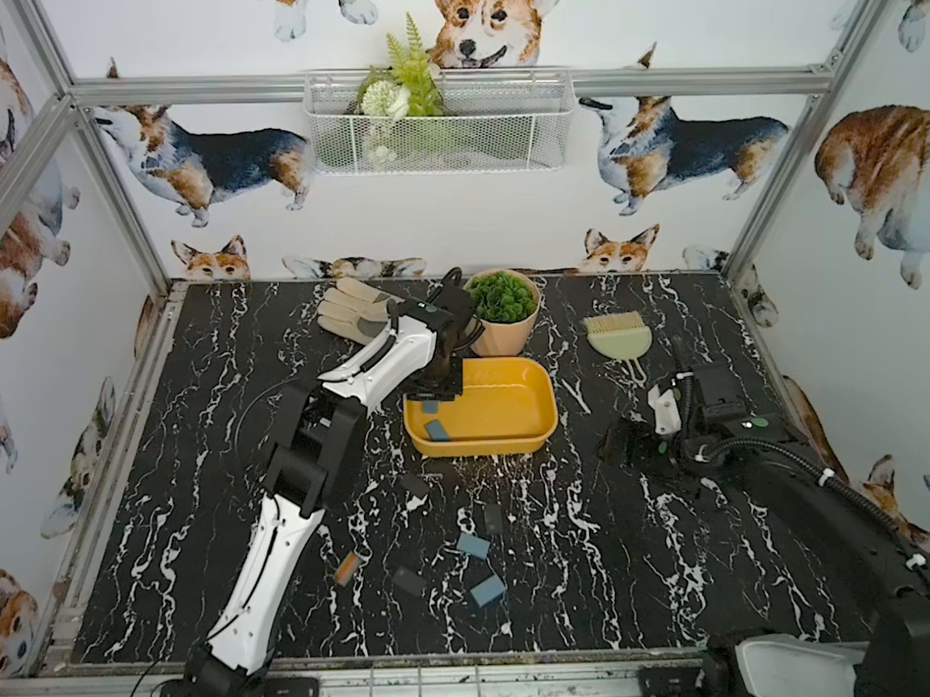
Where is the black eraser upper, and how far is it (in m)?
(411, 481), 0.960 m
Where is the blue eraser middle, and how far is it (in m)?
(471, 544), 0.891 m
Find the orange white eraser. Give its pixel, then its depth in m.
(348, 567), 0.865 m
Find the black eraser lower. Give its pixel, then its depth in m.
(404, 578), 0.856 m
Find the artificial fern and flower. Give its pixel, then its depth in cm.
(401, 95), 83.3 cm
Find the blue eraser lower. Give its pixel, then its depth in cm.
(491, 588), 84.9 cm
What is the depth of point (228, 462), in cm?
98.0
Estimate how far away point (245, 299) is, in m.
1.218
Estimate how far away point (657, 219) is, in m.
1.183
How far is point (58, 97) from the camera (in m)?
0.915
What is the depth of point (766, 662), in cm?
61.7
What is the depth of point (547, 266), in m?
1.277
